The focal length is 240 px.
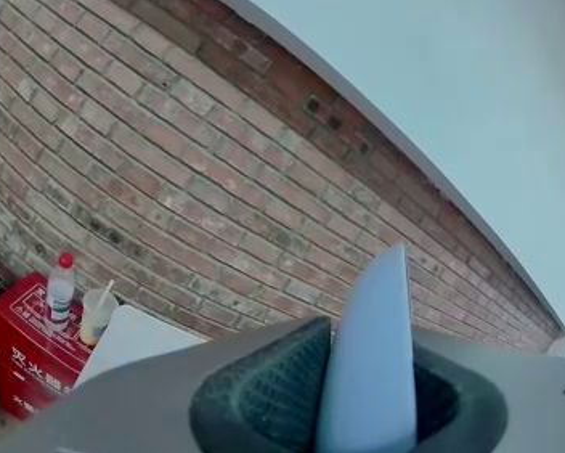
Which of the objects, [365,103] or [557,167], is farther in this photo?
[557,167]

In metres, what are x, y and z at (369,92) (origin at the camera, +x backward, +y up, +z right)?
(-0.491, 0.316, 0.195)

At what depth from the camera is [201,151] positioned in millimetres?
619

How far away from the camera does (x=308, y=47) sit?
1.495 feet

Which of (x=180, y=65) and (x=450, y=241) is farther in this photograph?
(x=450, y=241)

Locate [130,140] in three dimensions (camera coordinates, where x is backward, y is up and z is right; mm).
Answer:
(-590, 211, -405)

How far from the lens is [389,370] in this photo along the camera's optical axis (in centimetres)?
7.5

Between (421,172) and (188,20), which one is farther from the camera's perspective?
(421,172)

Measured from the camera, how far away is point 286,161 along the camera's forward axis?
0.652 metres

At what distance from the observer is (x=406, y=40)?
45.4 centimetres

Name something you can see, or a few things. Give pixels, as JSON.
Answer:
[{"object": "plate", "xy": [366, 386]}]

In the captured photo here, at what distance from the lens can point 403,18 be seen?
17.12 inches

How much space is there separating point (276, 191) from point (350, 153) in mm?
245

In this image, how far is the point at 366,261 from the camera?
771mm

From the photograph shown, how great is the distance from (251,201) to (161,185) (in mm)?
241

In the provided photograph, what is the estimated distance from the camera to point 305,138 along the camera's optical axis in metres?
0.643

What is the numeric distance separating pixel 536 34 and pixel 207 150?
132.4 centimetres

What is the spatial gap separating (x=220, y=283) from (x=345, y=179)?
0.477 meters
